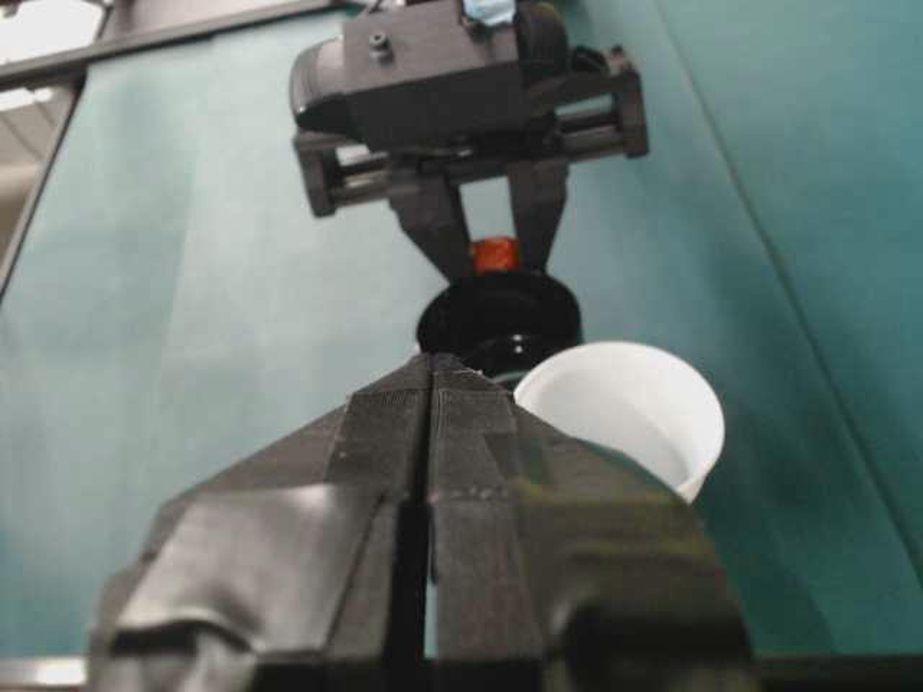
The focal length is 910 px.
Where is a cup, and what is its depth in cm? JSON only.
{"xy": [620, 411], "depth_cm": 37.9}
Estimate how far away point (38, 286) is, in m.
0.577
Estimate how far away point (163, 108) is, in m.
0.701
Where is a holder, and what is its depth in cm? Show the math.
Position in the image: (498, 325)
Edges: (417, 338), (578, 306)
Size in pixels = sqrt((578 - 417)^2 + (338 - 306)^2) = 164 px
Real size ≈ 7.5 cm
Distance from the camera = focal length * real size / size in pixels = 910 * 7.5 / 164 = 41.6 cm
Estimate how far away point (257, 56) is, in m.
0.730
